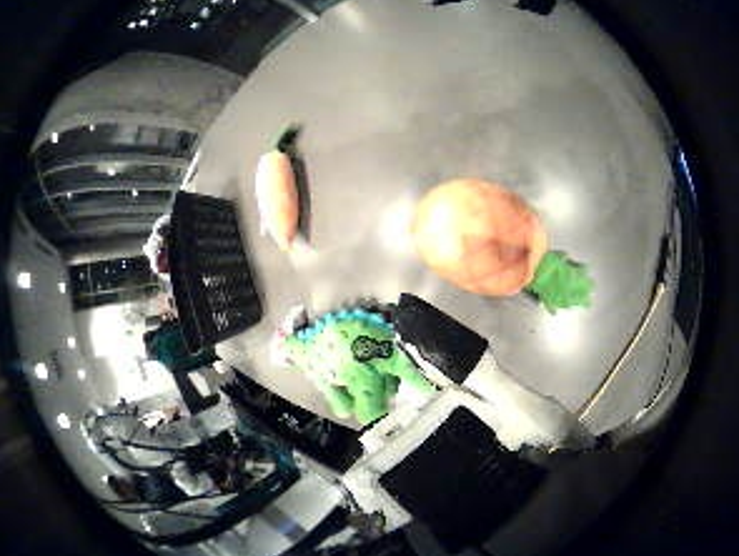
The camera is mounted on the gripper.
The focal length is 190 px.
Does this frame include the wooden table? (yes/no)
No

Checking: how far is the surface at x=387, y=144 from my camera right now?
~19.7 cm

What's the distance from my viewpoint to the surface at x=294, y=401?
~36.4 cm

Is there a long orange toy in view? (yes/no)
Yes

